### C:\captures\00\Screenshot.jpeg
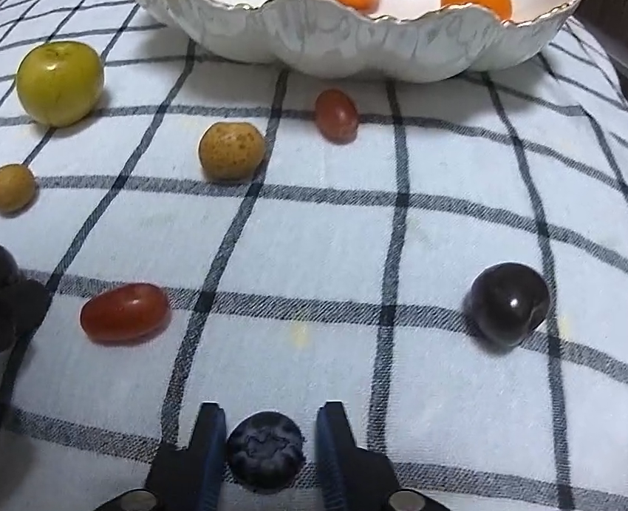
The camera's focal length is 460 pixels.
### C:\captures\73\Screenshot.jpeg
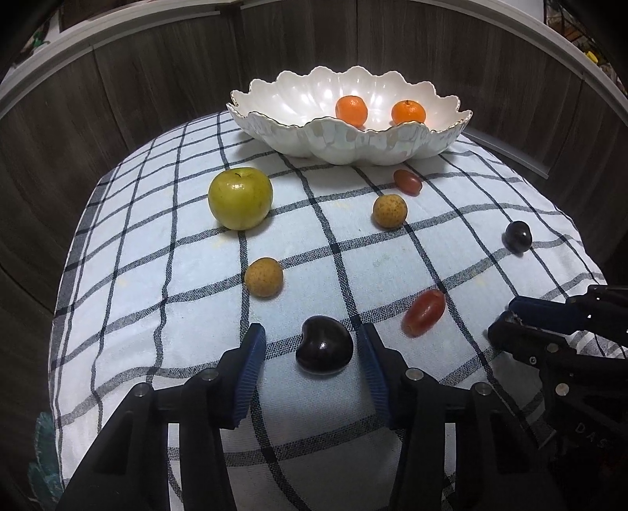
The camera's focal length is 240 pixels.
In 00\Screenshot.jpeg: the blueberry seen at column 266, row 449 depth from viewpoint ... 111 mm
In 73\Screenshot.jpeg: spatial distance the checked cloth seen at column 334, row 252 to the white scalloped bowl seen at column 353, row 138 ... 87 mm
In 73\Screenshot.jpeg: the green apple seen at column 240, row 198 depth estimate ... 149 mm
